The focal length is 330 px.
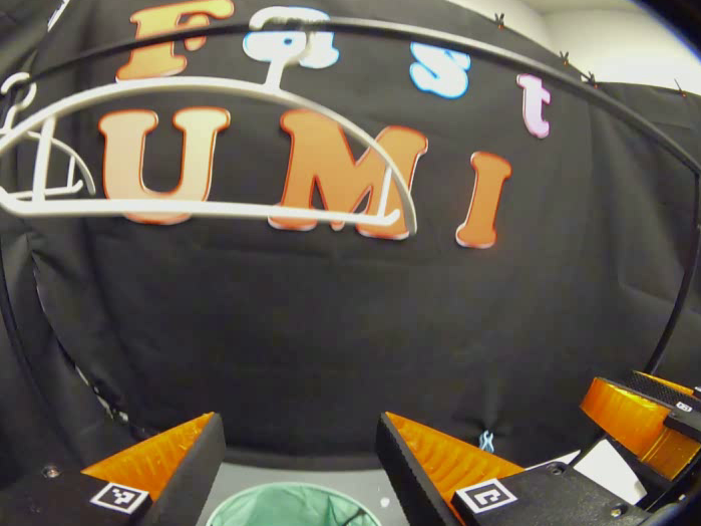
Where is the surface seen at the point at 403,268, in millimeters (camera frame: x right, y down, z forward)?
(129, 14, 768)

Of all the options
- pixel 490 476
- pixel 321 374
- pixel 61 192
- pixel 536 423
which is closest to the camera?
pixel 490 476

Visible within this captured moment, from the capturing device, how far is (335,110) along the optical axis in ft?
1.98

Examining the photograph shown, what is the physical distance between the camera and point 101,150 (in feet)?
1.58

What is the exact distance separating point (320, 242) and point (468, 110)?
0.50 m

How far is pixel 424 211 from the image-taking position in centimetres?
72.9

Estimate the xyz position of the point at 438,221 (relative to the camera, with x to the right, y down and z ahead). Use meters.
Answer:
(0.213, -0.113, 0.744)

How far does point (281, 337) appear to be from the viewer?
746 millimetres

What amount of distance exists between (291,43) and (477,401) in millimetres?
1350

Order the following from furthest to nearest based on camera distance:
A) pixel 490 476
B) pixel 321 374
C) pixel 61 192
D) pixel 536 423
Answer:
pixel 536 423 > pixel 321 374 > pixel 61 192 > pixel 490 476

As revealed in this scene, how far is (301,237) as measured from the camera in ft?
2.22

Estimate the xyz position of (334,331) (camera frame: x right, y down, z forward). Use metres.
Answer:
(-0.037, 0.194, 0.781)

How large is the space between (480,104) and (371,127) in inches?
11.39

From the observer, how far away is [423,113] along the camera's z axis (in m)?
0.64

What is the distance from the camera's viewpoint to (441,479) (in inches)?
3.18

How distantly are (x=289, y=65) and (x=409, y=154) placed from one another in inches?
13.37

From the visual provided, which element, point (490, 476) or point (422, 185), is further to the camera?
point (422, 185)

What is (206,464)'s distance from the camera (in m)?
0.10

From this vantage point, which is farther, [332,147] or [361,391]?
[361,391]

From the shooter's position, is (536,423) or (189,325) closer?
(189,325)

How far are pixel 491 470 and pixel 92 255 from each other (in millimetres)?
824

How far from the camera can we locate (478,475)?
8.0 cm

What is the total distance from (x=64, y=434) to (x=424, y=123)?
127.9 cm
